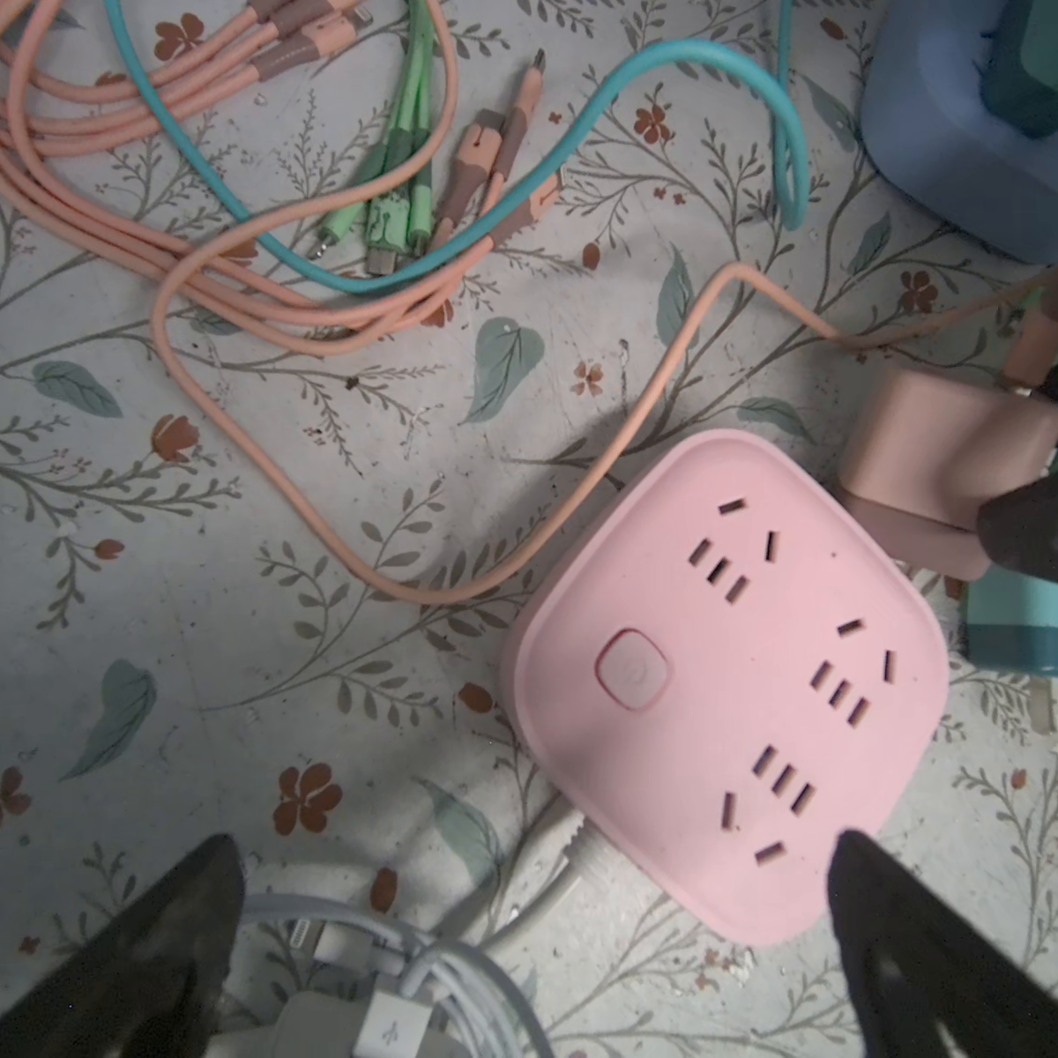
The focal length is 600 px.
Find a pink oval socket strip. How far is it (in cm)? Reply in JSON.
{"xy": [729, 670], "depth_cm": 14.4}
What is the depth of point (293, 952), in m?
0.14
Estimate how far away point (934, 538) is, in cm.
15.9
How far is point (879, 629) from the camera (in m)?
0.15
